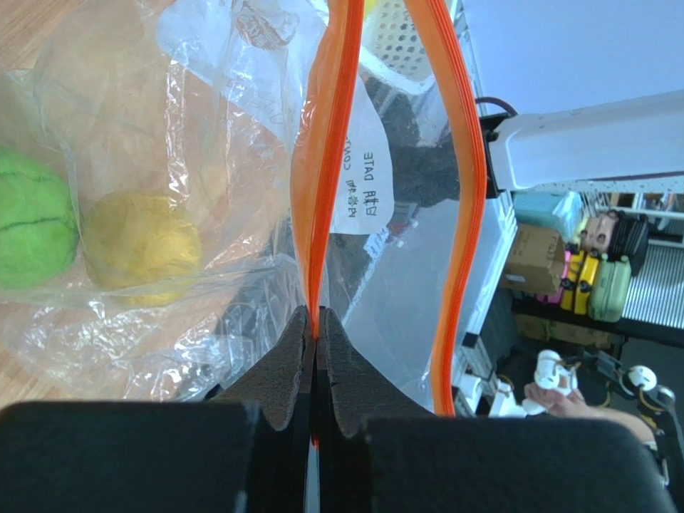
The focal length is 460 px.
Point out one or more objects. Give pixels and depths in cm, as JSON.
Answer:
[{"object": "zip-top bag", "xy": [177, 128], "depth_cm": 31.3}]

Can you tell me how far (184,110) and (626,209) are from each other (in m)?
4.318

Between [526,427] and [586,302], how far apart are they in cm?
427.5

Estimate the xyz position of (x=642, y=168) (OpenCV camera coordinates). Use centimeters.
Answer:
(23.2, -6.8, 36.9)

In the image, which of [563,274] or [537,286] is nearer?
[537,286]

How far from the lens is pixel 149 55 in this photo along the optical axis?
0.294 meters

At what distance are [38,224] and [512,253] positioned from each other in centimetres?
347.0

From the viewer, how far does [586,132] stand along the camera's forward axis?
0.378m

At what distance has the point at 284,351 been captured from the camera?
102 mm

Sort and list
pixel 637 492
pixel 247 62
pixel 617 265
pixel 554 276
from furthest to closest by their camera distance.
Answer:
pixel 617 265, pixel 554 276, pixel 247 62, pixel 637 492

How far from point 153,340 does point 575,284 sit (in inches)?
156.39

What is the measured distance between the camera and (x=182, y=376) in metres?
0.357

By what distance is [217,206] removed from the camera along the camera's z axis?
35.1 centimetres

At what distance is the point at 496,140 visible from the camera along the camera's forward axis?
420 mm

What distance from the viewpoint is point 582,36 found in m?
0.642

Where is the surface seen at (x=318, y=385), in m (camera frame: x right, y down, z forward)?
(-0.005, 0.025, 0.091)

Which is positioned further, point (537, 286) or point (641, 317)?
point (641, 317)

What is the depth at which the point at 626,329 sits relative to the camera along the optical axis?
3.779m
